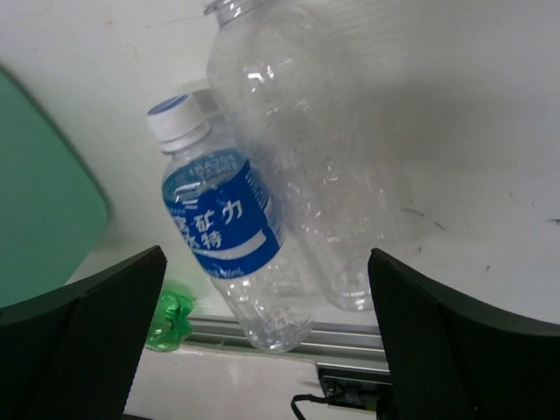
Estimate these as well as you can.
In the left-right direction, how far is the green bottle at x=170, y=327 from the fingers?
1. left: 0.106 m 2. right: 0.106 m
1.
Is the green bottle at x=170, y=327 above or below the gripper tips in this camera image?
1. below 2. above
1.
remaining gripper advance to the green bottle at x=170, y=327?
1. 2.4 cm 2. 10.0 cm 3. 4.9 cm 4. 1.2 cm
3.
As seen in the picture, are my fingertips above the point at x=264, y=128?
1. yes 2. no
2.
